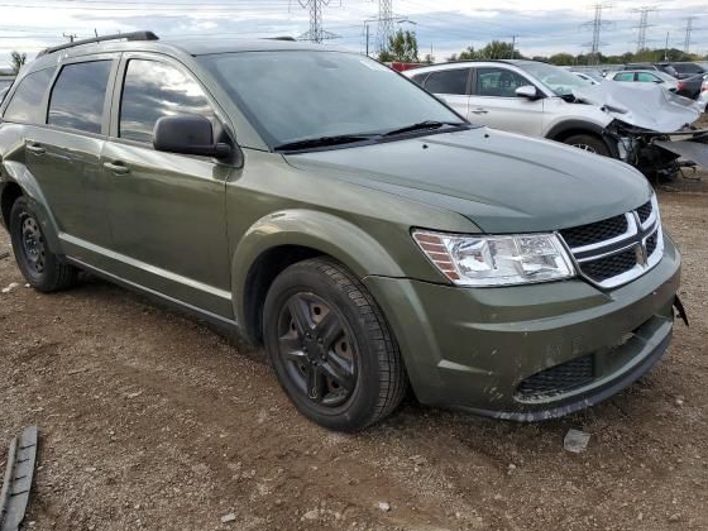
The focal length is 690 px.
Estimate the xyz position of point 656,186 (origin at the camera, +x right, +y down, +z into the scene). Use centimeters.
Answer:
(409, -107, 936)

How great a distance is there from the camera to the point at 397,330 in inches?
105

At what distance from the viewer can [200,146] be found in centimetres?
312

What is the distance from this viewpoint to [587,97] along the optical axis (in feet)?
28.6

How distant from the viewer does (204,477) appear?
2869 millimetres

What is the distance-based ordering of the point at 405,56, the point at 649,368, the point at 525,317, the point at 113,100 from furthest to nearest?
1. the point at 405,56
2. the point at 113,100
3. the point at 649,368
4. the point at 525,317

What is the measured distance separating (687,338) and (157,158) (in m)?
3.20

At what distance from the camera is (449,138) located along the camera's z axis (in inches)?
141

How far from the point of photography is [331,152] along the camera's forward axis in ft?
10.4

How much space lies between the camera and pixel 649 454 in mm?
2928

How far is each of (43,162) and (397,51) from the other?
56.7m

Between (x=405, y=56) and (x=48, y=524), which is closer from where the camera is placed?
(x=48, y=524)

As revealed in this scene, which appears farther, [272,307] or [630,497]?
[272,307]

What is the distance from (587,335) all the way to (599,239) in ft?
1.35

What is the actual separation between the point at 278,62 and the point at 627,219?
1986mm

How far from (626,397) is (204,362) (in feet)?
7.51

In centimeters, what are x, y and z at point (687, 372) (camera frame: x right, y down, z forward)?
(175, 56, 364)

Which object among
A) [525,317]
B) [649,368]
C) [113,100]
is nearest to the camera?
[525,317]

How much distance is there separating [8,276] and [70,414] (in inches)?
120

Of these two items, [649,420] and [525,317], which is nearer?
[525,317]

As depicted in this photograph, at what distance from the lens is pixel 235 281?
10.8ft

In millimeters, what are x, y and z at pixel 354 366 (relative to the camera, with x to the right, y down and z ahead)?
(2, 425, 2898)

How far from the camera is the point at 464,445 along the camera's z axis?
3.04 meters
